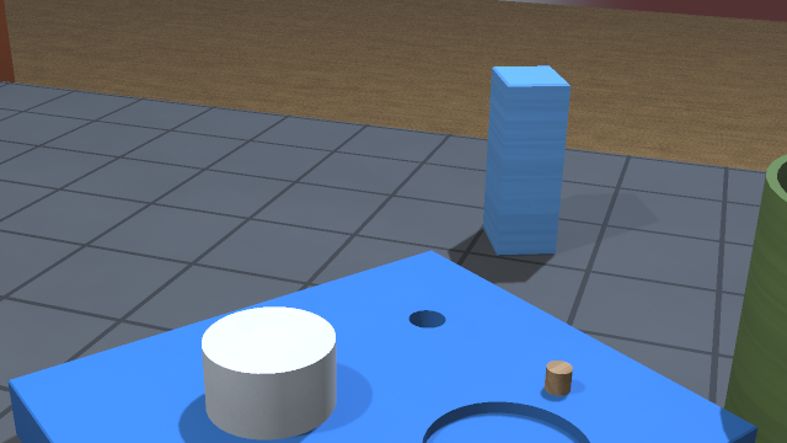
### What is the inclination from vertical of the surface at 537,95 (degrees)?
0

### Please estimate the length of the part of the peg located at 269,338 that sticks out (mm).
21

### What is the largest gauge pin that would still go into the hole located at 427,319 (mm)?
12

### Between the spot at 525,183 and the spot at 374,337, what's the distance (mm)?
123

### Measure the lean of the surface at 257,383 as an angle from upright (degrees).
0

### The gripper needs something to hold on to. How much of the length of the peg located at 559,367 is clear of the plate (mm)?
7

